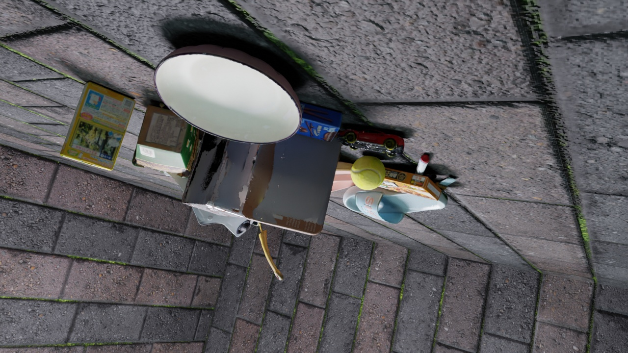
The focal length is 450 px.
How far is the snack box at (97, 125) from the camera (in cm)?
81.6
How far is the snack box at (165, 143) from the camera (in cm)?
85.7
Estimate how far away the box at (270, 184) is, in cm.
75.4
